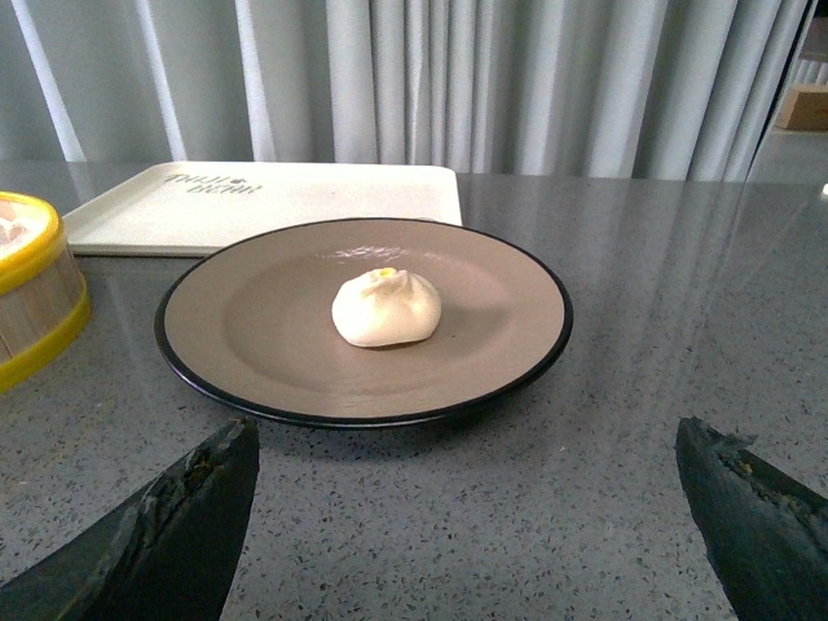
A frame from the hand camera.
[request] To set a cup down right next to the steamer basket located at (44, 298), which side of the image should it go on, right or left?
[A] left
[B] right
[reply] [A]
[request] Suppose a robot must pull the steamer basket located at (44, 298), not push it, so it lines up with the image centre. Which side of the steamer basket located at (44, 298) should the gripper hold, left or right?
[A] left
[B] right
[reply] [B]
